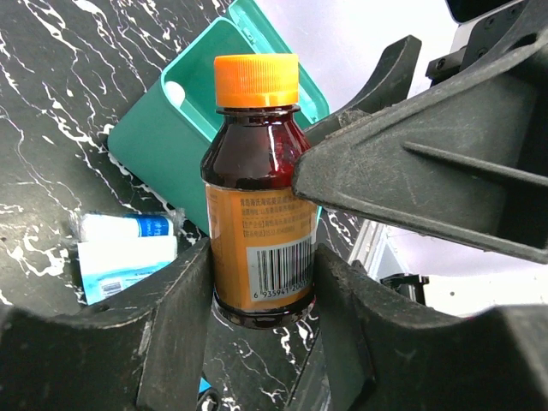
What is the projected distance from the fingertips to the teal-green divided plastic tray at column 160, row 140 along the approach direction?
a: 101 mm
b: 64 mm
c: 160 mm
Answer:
c: 160 mm
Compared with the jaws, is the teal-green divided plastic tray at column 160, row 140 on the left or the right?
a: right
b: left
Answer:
b: left
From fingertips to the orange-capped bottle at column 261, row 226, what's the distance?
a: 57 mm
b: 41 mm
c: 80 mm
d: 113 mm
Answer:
b: 41 mm
